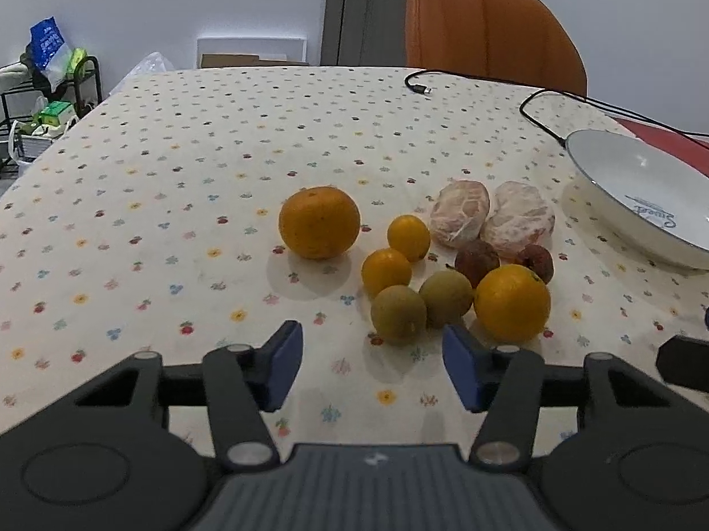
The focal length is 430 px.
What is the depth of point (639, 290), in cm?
24.7
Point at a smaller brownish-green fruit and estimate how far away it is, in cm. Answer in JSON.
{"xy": [400, 310], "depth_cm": 18.5}
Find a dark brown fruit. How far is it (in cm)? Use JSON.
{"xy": [536, 256], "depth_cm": 22.9}
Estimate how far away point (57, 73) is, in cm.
127.9
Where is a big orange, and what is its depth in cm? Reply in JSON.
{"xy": [321, 220], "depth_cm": 21.7}
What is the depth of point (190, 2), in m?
1.438
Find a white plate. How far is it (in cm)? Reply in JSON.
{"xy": [663, 205], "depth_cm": 35.0}
